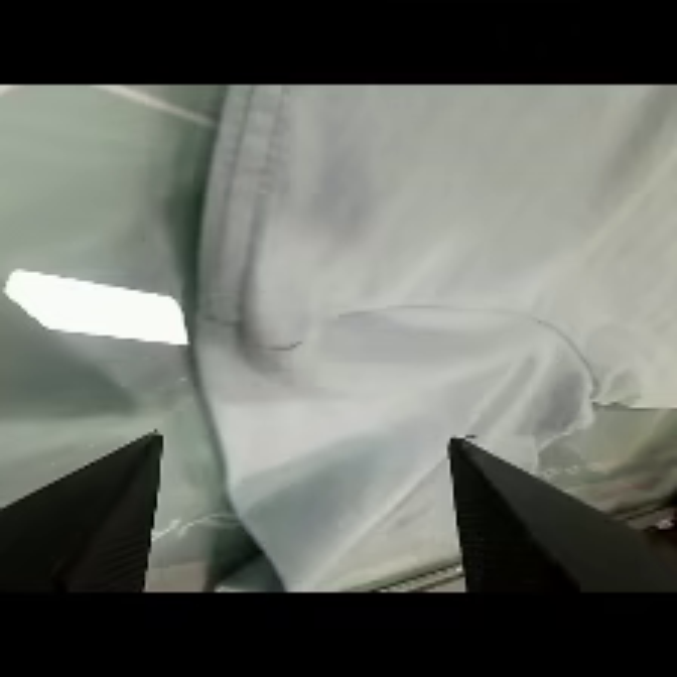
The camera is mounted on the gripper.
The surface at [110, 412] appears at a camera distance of 16.9cm.
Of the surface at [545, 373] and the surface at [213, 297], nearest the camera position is the surface at [213, 297].
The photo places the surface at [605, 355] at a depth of 33.2cm.
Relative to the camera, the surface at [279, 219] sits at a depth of 16.1cm.
